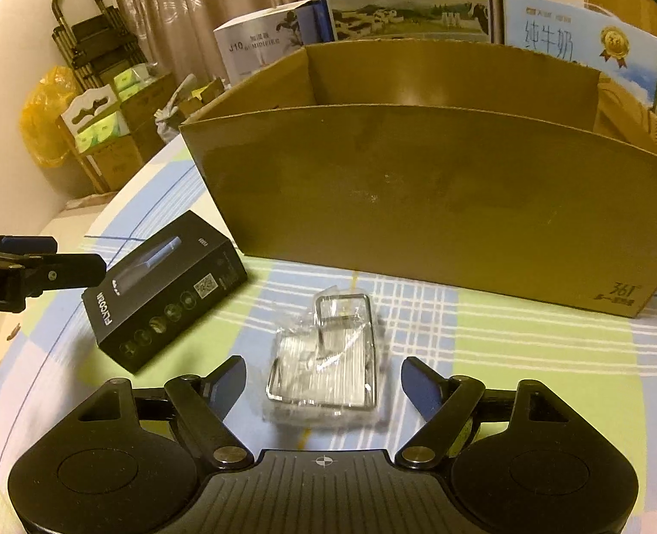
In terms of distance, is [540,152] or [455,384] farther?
[540,152]

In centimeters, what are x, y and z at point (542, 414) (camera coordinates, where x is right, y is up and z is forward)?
(5.9, -3.9, 6.7)

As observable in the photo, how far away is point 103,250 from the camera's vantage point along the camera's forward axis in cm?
33.6

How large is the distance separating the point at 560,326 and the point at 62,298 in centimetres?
49.6

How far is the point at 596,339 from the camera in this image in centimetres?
16.0

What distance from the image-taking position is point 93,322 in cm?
19.0

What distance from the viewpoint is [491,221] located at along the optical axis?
0.16 meters

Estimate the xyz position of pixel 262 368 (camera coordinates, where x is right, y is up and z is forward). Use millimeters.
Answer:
(-42, -65, 197)

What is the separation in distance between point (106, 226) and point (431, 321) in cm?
43.2

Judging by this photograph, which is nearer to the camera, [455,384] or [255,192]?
[455,384]

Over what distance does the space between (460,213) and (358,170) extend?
6.0cm

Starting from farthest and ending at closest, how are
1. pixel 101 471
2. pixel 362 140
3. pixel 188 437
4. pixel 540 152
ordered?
pixel 362 140, pixel 540 152, pixel 188 437, pixel 101 471

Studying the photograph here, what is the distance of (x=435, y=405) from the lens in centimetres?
9.5

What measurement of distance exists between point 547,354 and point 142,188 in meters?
0.52

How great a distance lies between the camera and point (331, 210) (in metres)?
0.20

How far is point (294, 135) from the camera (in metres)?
0.16

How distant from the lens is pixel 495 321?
0.19 metres

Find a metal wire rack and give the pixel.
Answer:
[324,361]
